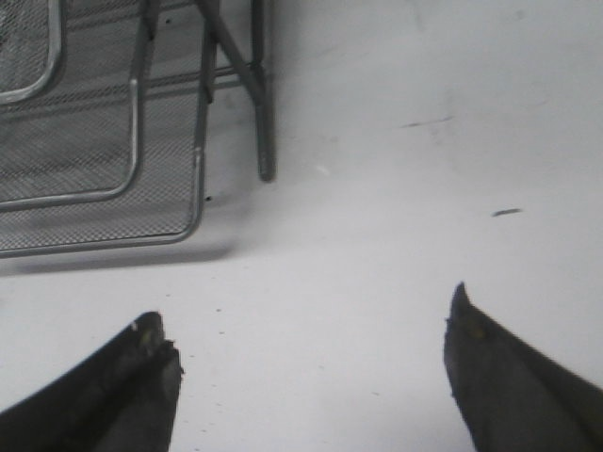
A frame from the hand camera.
Q1. what's the gap in depth from the spot at x=493, y=370 to the spot at x=588, y=378
[1] 29.5 inches [2] 17.2 inches [3] 10.0 inches [4] 5.8 inches
A1. 4

Q2. In this picture, how far from the camera is the spot at x=572, y=339?
[1] 14.7 inches [2] 6.3 inches [3] 9.6 inches [4] 22.5 inches
A2. 3

Q3. Which object lies further away from the lens, the spot at x=317, y=232 or the spot at x=578, y=293?
[1] the spot at x=578, y=293 [2] the spot at x=317, y=232
A3. 2

